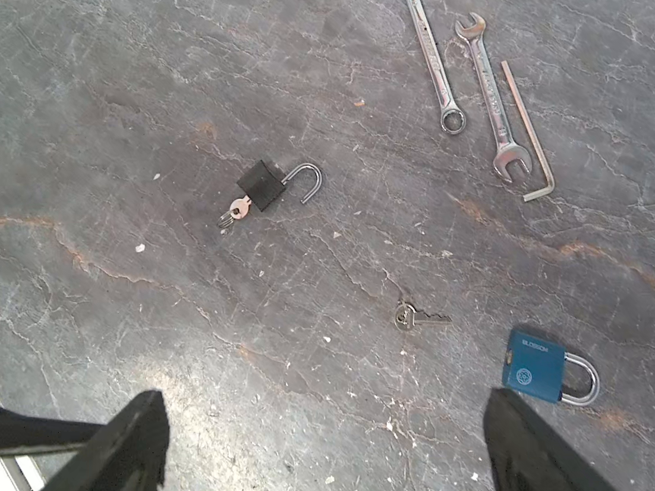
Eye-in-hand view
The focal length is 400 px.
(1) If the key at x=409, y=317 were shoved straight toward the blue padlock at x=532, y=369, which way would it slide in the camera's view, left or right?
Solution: right
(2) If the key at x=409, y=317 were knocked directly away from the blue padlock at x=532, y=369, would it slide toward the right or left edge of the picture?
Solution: left
